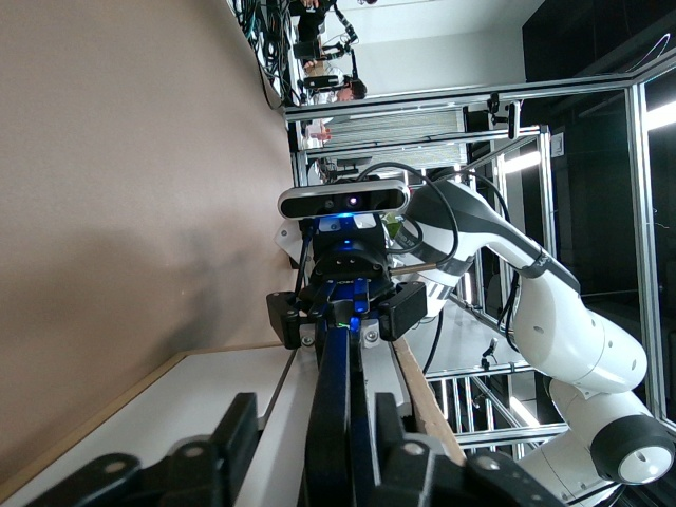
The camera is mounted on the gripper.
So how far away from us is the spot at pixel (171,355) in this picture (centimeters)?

Somewhere near 37.1 centimeters.

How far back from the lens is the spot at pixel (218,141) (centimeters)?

About 58.3 centimeters from the camera.

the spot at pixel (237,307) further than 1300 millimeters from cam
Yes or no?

no

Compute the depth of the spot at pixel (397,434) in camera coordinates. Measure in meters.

0.126 meters from the camera.

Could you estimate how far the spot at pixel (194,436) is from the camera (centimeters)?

Looks like 21.1 centimeters.

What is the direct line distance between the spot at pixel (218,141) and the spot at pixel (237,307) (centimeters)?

approx 24.1 centimeters

